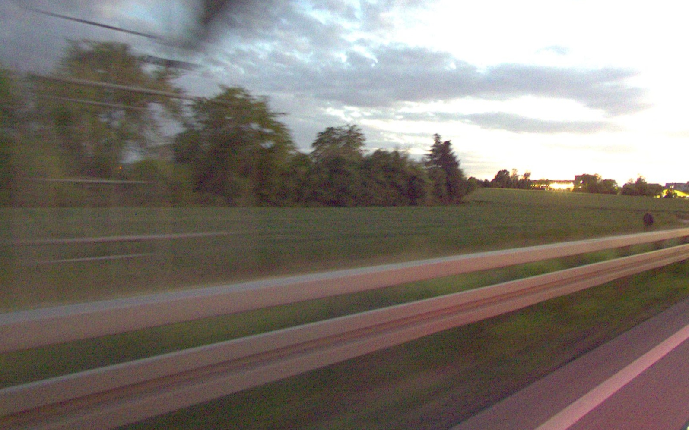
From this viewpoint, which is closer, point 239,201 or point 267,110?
point 239,201

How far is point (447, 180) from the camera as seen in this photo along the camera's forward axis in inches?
2228

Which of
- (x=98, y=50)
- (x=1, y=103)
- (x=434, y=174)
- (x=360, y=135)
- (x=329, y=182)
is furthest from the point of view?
(x=360, y=135)

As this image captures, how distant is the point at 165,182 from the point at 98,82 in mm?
32393

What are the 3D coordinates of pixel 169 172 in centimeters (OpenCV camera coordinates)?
(-1311, -310, 3277)

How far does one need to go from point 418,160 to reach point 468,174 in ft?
27.0

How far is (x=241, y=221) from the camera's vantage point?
21.0 m

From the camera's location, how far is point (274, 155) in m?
38.9

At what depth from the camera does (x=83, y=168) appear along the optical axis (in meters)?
37.6

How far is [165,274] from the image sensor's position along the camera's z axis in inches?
440

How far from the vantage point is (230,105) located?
127ft

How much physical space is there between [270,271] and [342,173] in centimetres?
3153

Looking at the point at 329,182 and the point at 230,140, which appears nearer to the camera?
the point at 230,140

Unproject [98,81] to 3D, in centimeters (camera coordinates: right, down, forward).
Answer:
(-163, -86, 291)

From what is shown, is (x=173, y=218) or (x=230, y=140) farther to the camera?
(x=230, y=140)

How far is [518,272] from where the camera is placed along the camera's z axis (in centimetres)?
878

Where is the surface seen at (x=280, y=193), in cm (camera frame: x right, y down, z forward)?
(-591, -189, 3983)

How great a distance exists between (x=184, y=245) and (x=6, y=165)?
879 inches

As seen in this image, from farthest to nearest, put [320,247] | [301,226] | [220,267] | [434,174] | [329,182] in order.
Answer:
[434,174] → [329,182] → [301,226] → [320,247] → [220,267]

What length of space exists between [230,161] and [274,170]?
5.53 metres

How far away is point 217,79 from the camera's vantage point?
3.32m

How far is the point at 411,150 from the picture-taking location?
50.0 metres

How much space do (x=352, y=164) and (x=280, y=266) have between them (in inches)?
1289
